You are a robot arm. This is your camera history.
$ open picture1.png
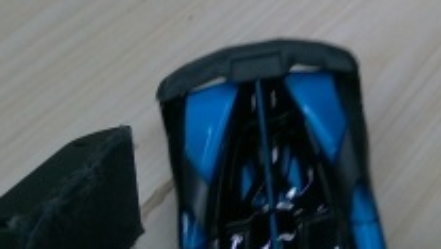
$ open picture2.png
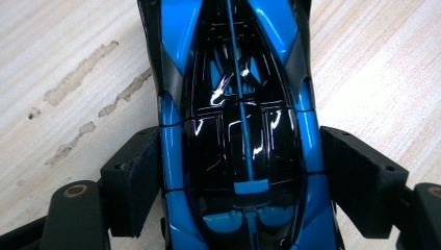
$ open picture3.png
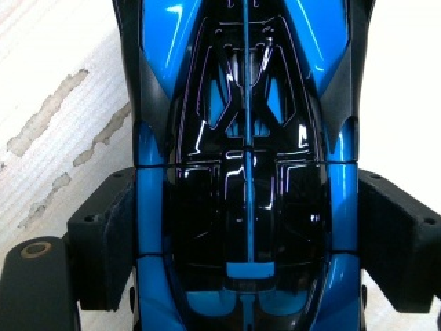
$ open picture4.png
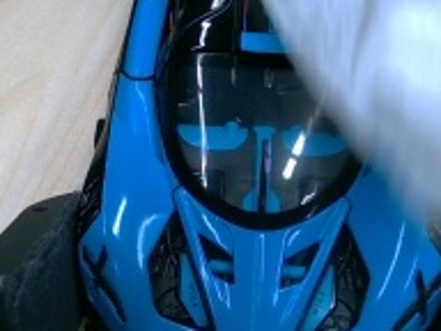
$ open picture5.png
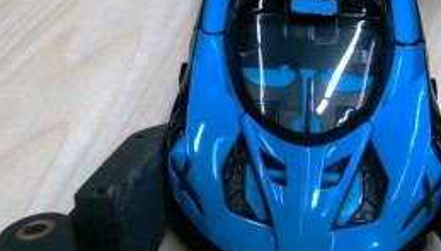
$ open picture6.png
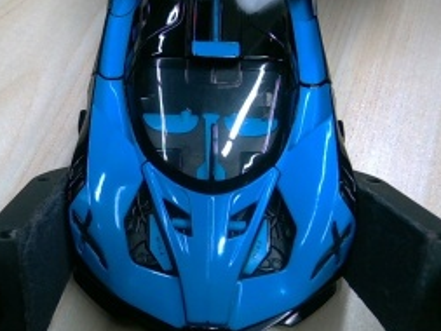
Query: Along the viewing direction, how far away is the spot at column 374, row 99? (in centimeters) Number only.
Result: 13.3
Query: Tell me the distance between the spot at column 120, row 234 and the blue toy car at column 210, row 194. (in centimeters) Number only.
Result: 2.0
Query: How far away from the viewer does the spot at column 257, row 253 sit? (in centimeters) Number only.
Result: 7.8
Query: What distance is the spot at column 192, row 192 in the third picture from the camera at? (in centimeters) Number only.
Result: 7.1
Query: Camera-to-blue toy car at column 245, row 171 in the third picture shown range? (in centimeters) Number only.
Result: 6.9
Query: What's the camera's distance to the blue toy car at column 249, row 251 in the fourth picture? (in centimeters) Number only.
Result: 7.8
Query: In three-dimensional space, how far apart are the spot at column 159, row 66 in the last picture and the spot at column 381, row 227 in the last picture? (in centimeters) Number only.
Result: 5.8
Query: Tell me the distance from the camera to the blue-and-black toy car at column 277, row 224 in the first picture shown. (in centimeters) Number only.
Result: 12.8
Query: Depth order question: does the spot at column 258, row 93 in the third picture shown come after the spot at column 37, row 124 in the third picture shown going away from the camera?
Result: no
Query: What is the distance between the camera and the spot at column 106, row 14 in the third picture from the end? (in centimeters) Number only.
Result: 14.5
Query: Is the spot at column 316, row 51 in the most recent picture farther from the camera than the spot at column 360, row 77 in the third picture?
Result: yes
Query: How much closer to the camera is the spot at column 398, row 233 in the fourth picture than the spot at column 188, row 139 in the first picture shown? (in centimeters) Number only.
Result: 6.3
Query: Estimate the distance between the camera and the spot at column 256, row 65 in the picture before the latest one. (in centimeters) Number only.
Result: 8.6
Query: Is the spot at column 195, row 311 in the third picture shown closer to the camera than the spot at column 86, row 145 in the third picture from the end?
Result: yes
